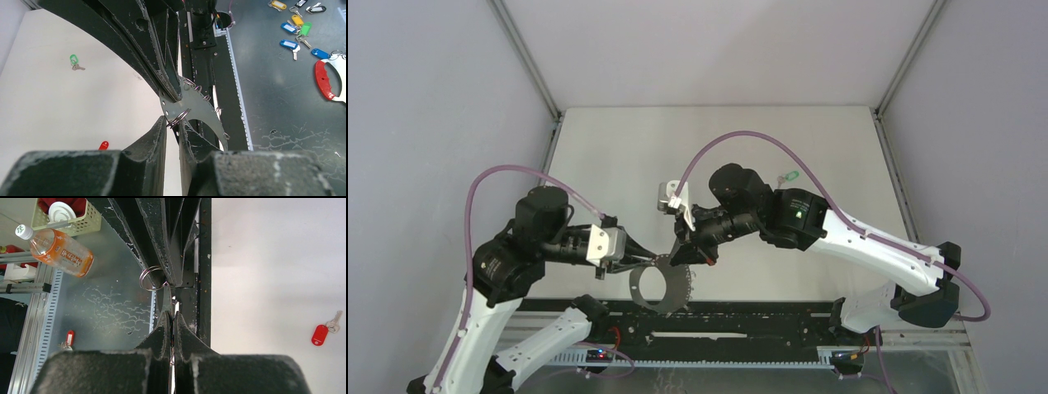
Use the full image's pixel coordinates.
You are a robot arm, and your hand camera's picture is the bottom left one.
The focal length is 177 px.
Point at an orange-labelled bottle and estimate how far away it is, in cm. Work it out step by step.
Pixel: (57, 249)
Edges: (46, 264), (60, 231)
Size in the image = √((60 - 46)² + (264 - 231)²) = 36 px
True size ≈ 9.3 cm
Depth = focal length × true size / size in the image = 177 × 9.3 / 36 = 45.7 cm
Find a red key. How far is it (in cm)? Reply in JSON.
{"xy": [320, 334], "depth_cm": 38.4}
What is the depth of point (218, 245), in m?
0.493
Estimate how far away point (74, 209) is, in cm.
60.3
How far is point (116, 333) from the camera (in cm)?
50.1
